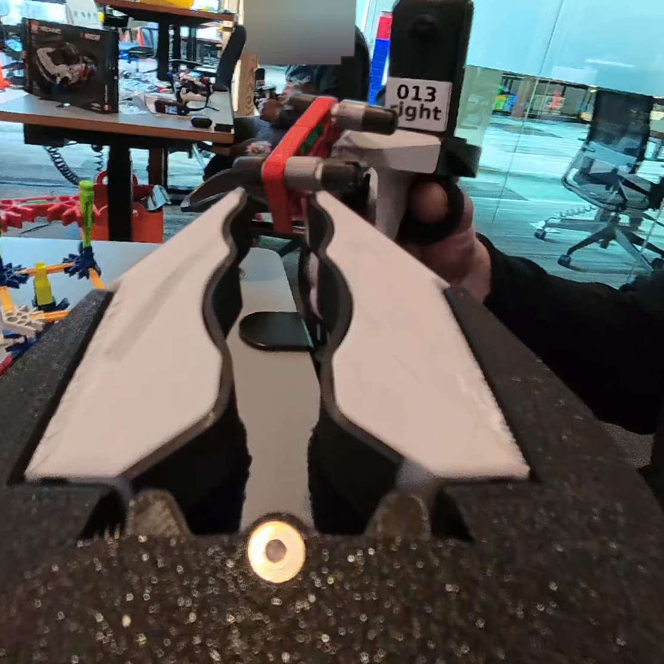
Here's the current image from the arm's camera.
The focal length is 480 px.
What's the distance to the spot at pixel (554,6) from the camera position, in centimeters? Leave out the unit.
217.7
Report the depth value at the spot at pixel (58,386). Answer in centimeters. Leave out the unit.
7.3
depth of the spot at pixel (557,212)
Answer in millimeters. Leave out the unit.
3487
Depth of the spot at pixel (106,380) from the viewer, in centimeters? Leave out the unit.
7.5
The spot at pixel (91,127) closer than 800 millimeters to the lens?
no
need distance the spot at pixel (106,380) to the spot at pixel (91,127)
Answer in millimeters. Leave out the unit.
1594
